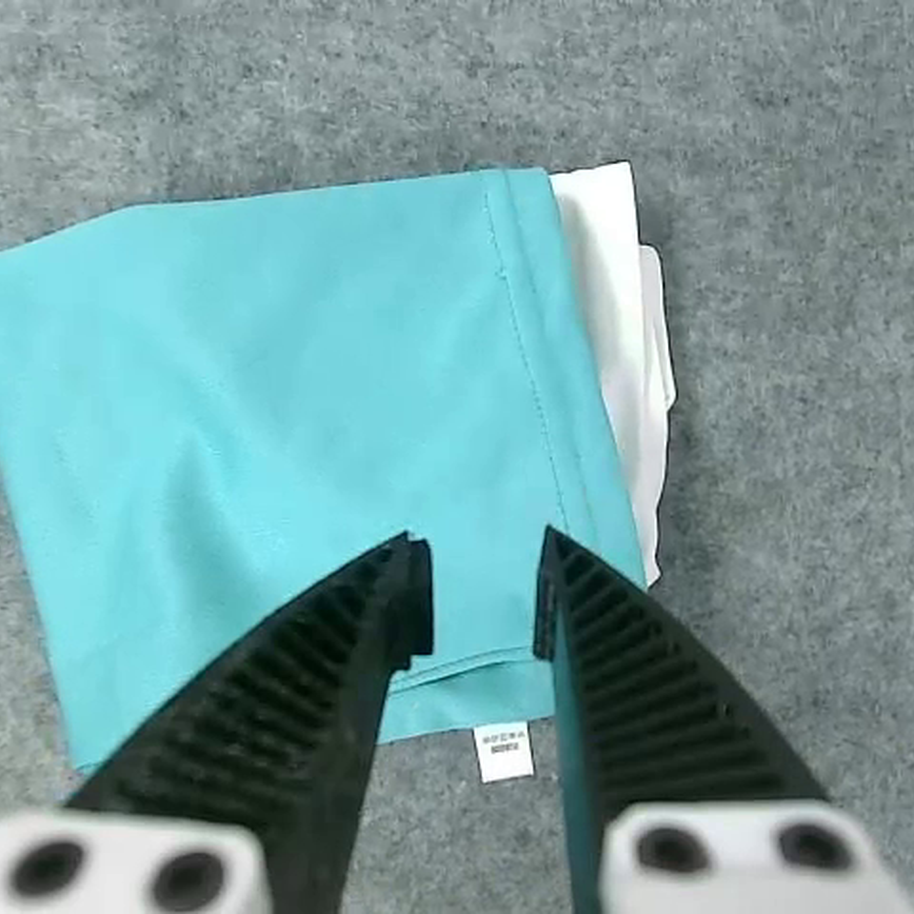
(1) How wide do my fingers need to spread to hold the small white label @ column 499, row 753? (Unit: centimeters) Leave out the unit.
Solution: 1.4
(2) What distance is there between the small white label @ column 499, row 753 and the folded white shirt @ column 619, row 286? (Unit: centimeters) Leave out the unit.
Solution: 13.2
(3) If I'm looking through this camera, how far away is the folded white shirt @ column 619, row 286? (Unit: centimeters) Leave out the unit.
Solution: 24.9
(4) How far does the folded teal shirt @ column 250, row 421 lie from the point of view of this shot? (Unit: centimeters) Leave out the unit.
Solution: 22.4
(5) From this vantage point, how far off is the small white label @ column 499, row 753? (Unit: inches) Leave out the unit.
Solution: 8.8
